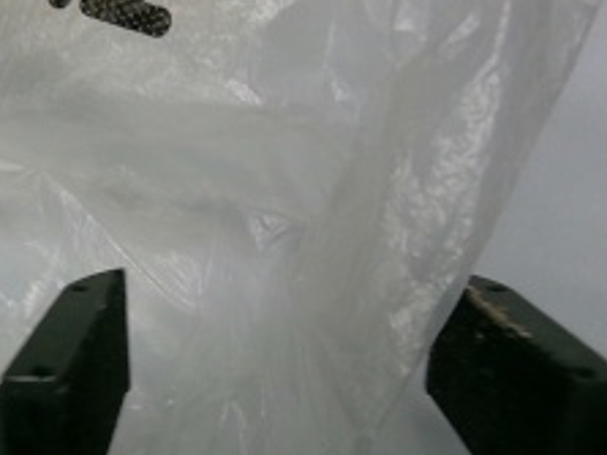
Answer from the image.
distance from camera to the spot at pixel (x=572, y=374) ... 7.0 centimeters
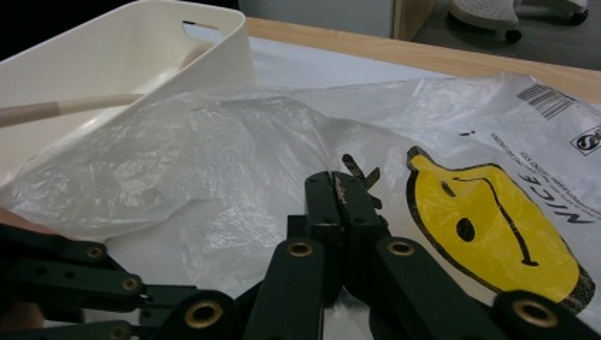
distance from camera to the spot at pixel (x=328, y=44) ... 46.1 centimeters
